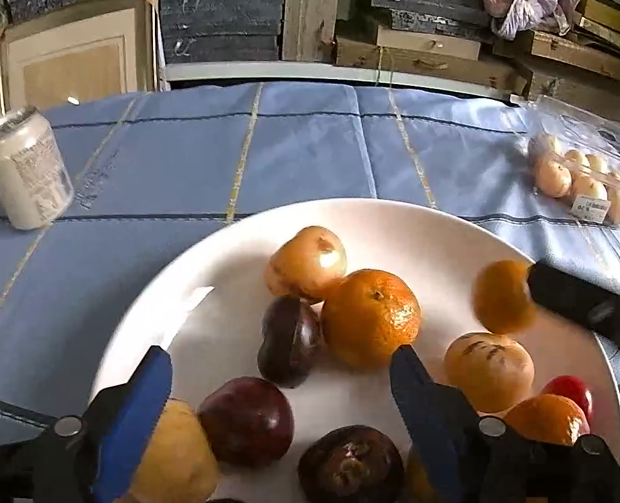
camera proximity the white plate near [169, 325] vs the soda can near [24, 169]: white plate
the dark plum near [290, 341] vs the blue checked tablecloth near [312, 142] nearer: dark plum
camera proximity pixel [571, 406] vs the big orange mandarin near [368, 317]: pixel [571, 406]
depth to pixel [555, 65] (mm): 942
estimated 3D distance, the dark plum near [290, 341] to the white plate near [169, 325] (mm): 65
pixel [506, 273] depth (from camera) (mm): 163
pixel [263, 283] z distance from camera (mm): 206
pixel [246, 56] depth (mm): 1081
